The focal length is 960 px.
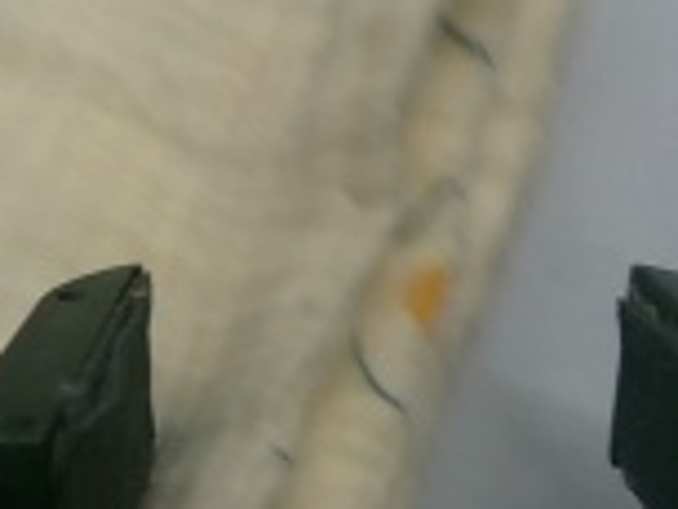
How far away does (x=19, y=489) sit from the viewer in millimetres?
67

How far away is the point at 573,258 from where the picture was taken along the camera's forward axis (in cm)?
13.4

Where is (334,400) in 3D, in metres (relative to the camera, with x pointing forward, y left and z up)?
(0.115, 0.001, -0.018)

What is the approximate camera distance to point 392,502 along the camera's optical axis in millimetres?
115

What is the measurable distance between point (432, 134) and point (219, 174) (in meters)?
0.03

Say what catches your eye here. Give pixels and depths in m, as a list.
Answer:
- cloth (33, 104): 0.136 m

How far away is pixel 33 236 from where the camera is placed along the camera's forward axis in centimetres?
12.3

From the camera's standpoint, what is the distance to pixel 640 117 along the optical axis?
5.70 inches

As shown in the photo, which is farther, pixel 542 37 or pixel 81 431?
pixel 542 37

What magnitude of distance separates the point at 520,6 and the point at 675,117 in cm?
2.8

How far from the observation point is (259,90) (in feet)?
0.44

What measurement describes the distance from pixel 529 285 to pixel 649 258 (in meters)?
0.02

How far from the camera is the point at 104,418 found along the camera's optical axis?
7.7 cm

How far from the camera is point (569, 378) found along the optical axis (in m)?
0.13

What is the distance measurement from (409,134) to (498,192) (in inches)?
0.58

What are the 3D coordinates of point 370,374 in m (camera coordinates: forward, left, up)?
(0.118, -0.004, -0.015)
